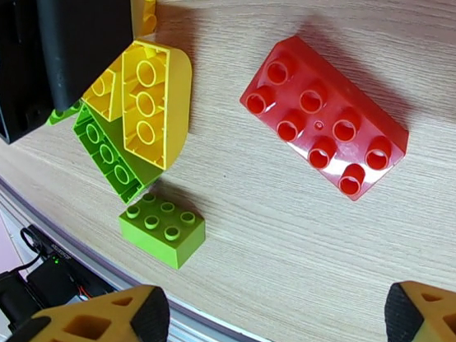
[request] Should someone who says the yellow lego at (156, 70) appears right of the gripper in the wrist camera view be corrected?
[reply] yes
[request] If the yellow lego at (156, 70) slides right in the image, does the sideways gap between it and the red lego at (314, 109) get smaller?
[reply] yes
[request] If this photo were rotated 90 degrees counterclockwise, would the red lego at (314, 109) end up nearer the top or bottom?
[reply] top
